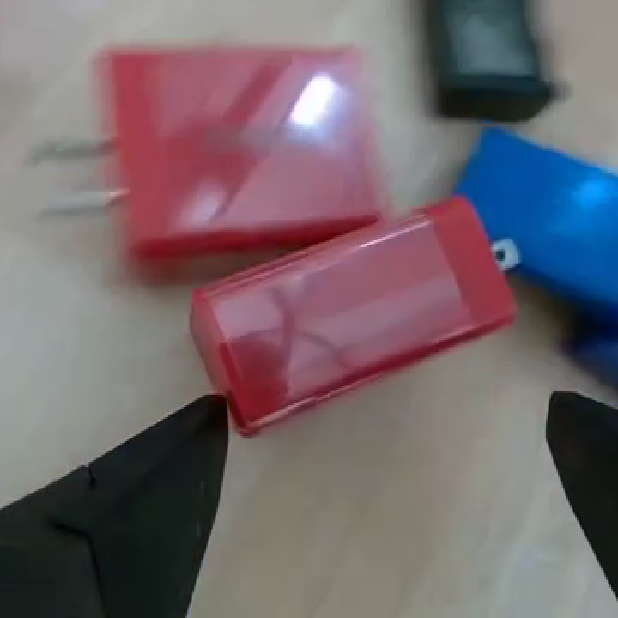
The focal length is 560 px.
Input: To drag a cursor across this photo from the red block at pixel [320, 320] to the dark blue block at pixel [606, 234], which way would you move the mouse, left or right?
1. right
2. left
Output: 1
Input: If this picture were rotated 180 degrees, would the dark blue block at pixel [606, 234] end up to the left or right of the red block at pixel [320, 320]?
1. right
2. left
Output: 2
